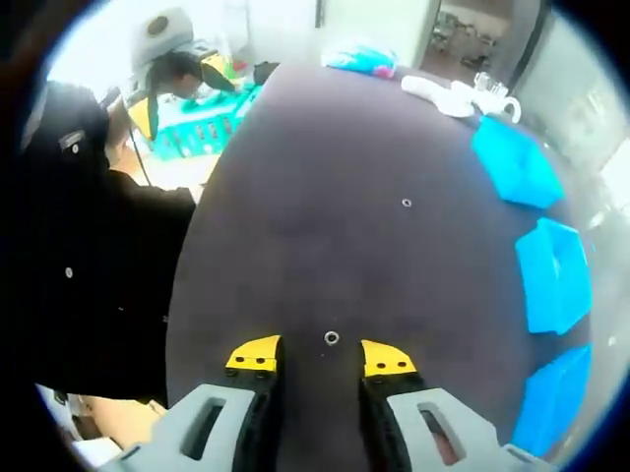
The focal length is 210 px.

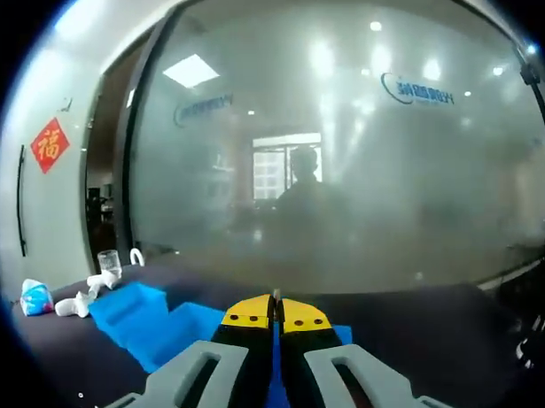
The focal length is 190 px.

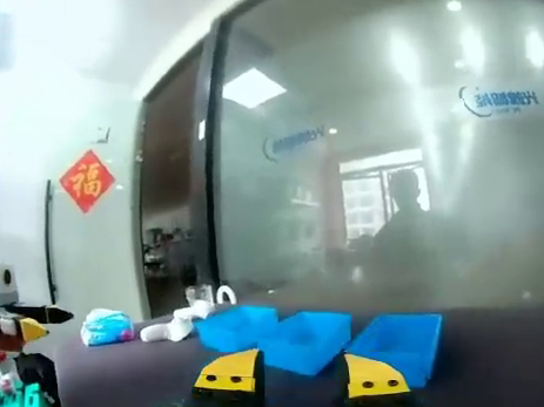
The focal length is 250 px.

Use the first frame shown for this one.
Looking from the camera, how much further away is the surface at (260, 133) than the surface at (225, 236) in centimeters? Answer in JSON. {"answer_cm": 5.1}
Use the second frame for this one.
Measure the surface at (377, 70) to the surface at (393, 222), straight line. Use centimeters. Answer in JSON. {"answer_cm": 40.3}
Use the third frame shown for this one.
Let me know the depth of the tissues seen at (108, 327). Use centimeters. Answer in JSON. {"answer_cm": 45.0}
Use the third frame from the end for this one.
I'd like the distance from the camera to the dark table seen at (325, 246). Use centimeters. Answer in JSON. {"answer_cm": 15.8}
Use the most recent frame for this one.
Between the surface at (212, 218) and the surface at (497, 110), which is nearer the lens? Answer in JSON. {"answer": "surface at (497, 110)"}
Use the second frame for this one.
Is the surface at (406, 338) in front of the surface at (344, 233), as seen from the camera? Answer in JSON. {"answer": true}
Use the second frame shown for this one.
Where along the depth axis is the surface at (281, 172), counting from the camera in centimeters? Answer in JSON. {"answer_cm": 44.2}
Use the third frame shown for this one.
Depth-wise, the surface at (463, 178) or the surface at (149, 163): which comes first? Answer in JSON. {"answer": "surface at (463, 178)"}
